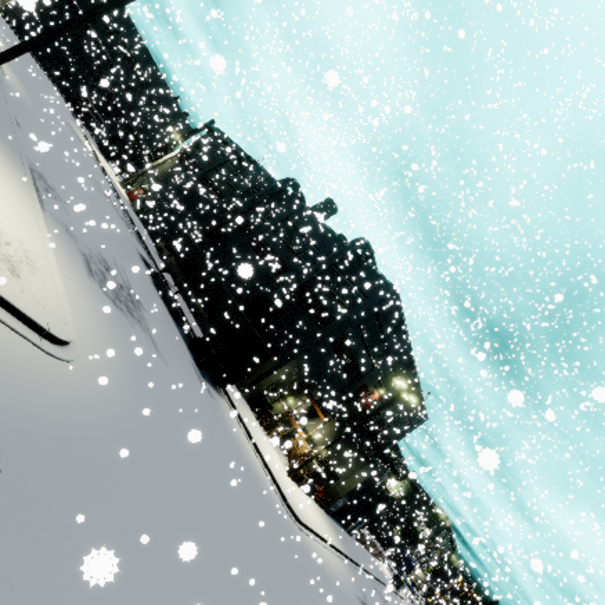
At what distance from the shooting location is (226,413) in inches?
991

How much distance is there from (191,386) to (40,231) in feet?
30.6

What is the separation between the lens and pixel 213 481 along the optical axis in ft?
48.7

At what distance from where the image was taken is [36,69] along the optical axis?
2481 inches

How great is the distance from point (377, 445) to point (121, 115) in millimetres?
68018

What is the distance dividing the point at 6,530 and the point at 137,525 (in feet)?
10.6

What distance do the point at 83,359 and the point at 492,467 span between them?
36.6ft

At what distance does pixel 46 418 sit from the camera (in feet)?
27.9

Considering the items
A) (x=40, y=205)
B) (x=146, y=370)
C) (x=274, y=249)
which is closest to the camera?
(x=146, y=370)

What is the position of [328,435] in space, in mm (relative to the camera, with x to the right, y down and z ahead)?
(2425, 11787, 38167)

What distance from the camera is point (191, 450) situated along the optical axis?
48.9 ft

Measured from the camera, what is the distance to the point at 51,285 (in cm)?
1272

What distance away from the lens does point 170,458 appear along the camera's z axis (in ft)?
41.7

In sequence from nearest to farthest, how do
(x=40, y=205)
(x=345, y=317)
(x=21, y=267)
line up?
1. (x=21, y=267)
2. (x=40, y=205)
3. (x=345, y=317)

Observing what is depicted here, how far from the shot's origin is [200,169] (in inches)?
2309

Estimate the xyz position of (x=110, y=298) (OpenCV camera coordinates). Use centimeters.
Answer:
(-748, -6, 1874)

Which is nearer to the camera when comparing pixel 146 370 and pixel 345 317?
pixel 146 370

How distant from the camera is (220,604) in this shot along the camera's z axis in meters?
9.40

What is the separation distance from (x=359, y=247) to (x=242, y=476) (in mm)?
24271

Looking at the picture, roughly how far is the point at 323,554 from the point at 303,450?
12304 millimetres

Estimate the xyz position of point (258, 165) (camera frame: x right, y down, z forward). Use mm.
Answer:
(-4858, -15956, 55061)

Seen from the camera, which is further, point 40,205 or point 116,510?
point 40,205

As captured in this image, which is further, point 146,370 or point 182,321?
point 182,321
